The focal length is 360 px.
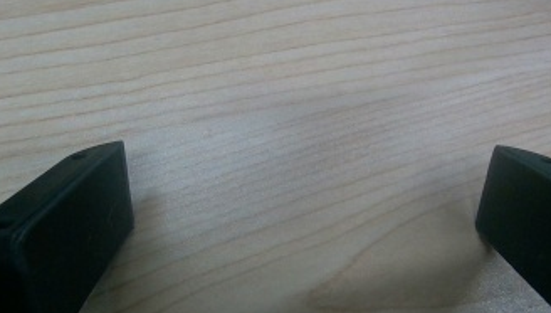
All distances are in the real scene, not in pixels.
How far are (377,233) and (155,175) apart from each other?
63 mm

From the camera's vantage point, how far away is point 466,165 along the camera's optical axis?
106 mm

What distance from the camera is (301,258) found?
94 millimetres

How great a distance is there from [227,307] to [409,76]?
0.09 metres

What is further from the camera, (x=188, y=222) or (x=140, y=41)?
(x=140, y=41)

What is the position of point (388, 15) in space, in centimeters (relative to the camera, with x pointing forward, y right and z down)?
(12.8, 4.0, -5.0)

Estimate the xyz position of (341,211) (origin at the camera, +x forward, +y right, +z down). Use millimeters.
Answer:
(100, 18, 15)

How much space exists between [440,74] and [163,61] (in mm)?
91

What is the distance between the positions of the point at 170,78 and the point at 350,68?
5.8cm

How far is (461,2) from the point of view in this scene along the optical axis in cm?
13.1

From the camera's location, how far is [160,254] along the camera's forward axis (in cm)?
9.4

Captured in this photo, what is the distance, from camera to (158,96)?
0.11 m

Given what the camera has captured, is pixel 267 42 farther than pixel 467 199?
Yes

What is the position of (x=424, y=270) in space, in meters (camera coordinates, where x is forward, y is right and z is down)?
(0.094, 0.038, 0.029)

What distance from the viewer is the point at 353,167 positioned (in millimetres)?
105

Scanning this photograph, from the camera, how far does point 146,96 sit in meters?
0.11

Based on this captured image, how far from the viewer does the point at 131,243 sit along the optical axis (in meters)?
0.09

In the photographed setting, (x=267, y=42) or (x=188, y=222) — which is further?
(x=267, y=42)

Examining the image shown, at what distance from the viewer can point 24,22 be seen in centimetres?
12.1

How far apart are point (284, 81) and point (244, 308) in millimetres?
67

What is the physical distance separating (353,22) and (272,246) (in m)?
0.08
